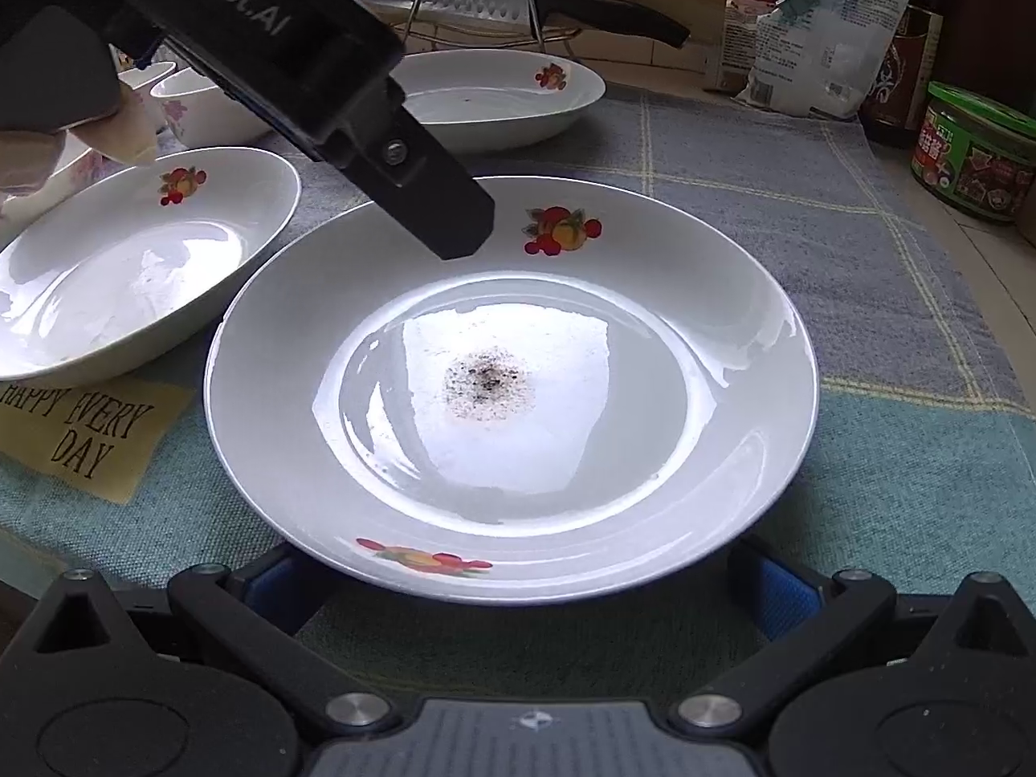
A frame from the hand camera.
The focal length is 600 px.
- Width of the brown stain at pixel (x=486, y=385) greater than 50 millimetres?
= No
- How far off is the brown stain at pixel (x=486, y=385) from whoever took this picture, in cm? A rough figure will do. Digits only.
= 19
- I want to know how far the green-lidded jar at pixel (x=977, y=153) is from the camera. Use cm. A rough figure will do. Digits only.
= 30
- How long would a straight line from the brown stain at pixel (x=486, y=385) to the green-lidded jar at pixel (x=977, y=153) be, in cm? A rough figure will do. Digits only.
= 37
